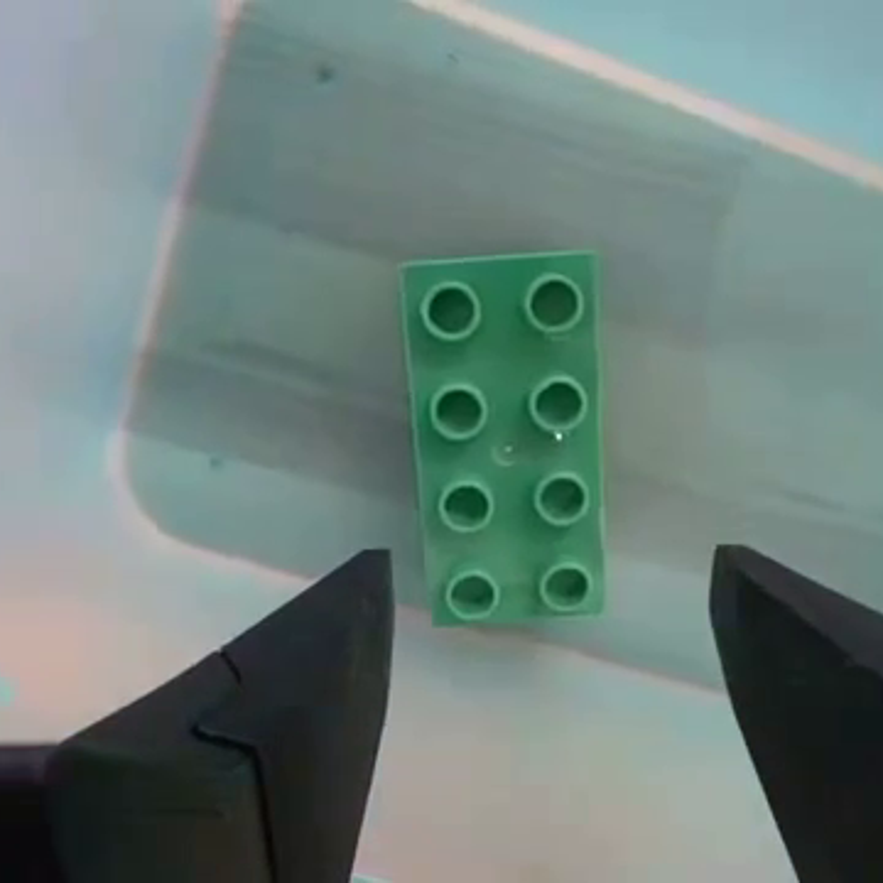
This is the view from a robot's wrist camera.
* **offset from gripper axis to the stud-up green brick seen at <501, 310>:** 0.3 inches to the left, 1.2 inches up.
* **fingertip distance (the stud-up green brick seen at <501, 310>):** 1.8 inches.
